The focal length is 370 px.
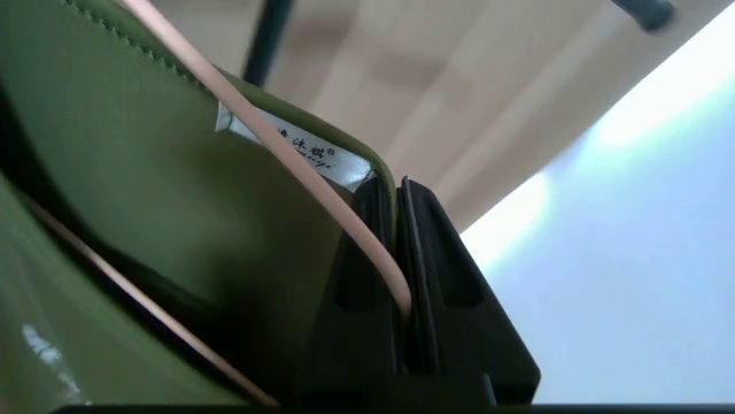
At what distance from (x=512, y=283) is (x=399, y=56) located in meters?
0.637

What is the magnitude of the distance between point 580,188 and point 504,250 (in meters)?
0.241

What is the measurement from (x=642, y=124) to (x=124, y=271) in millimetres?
879

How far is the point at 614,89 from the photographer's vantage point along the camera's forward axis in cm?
72.8

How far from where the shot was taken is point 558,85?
0.716m

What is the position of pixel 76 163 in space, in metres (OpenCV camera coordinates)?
(-0.122, -0.019, 0.156)

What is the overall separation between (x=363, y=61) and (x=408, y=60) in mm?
79

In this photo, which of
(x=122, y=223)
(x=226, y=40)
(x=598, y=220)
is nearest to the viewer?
(x=122, y=223)

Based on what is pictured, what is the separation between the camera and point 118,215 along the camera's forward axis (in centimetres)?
16.4

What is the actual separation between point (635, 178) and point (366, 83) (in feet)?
1.869

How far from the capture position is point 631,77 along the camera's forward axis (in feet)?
2.335

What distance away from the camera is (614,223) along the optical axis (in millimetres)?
776

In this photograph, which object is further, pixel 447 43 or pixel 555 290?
pixel 555 290

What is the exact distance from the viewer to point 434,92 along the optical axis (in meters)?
0.715

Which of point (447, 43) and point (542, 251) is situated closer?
point (447, 43)

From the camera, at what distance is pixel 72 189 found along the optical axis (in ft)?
0.535

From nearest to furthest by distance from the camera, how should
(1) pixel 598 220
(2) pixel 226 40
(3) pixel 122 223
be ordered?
(3) pixel 122 223
(2) pixel 226 40
(1) pixel 598 220

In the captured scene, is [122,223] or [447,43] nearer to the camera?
[122,223]

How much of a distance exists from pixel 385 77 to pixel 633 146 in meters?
0.519

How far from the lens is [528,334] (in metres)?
0.915

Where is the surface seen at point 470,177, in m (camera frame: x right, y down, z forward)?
(0.261, -0.078, 0.937)

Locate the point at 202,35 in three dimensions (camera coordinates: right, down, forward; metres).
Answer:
(-0.230, -0.245, 0.524)

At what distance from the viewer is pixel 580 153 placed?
81.5cm
